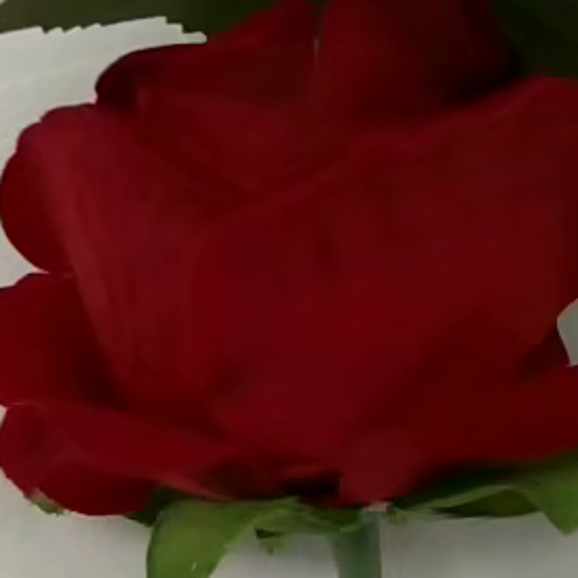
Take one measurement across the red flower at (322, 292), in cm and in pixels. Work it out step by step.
True span: about 5.8 cm
Edges: (255, 17), (373, 500)
Apparent span = sqrt((373 - 255)^2 + (500 - 17)^2) = 497 px
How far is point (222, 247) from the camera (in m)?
0.08
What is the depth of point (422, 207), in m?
0.08
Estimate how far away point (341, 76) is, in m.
0.09
